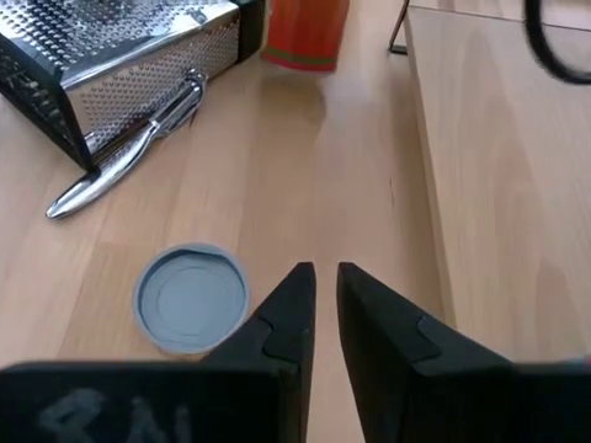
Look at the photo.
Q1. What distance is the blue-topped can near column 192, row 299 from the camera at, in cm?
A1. roughly 22.8cm

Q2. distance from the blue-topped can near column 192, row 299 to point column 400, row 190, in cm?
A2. roughly 18.2cm

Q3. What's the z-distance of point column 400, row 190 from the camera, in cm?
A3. roughly 32.0cm

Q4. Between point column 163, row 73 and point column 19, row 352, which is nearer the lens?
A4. point column 19, row 352

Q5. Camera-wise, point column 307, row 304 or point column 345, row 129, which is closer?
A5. point column 307, row 304

